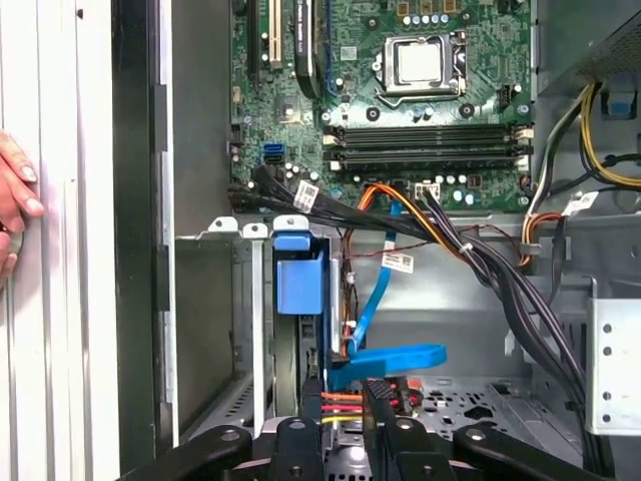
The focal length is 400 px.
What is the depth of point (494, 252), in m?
0.268
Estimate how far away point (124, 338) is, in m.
0.187
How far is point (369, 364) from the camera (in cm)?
17.0
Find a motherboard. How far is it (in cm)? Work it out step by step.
Pixel: (406, 95)
Edges: (231, 106), (531, 106)
Size in pixels = 531 − 231 = 300 px
Actual size ≈ 24.6 cm
Depth = focal length × actual size / size in pixels = 400 × 24.6 / 300 = 32.8 cm
